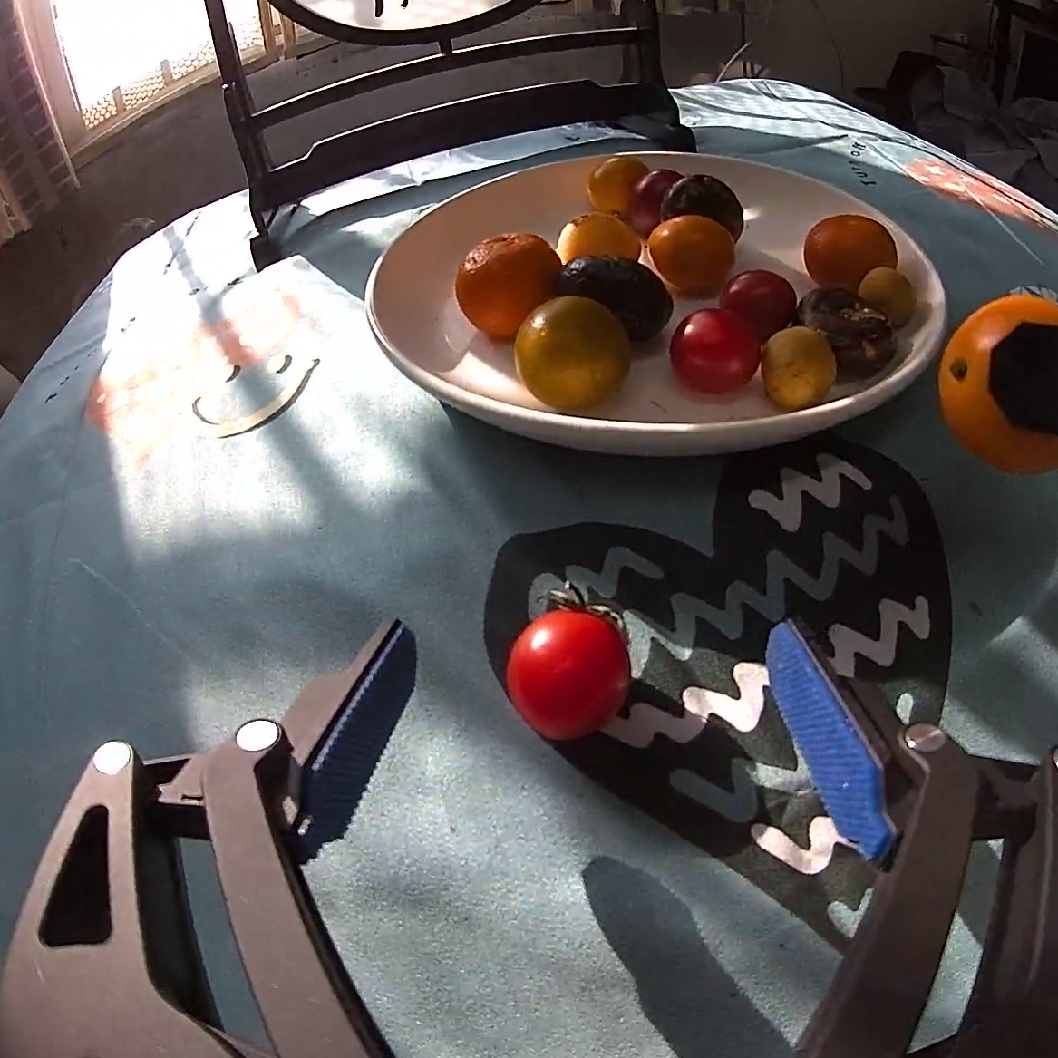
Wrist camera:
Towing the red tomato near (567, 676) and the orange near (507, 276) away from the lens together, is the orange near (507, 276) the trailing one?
No.
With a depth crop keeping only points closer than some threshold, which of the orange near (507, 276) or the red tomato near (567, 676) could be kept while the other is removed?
The red tomato.
